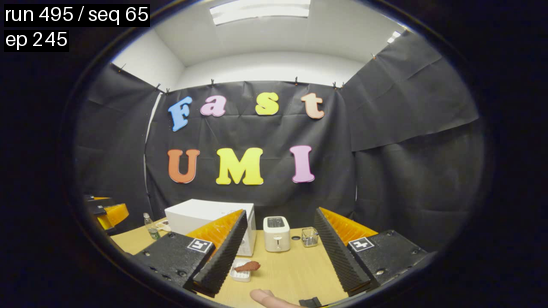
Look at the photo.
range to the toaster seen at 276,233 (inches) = 21
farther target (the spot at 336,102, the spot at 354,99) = spot at 336,102
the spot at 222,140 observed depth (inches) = 40
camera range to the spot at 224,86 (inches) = 43
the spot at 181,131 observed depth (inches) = 39
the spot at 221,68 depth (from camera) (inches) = 49
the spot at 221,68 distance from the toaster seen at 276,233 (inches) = 75
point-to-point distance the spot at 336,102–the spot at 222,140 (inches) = 43
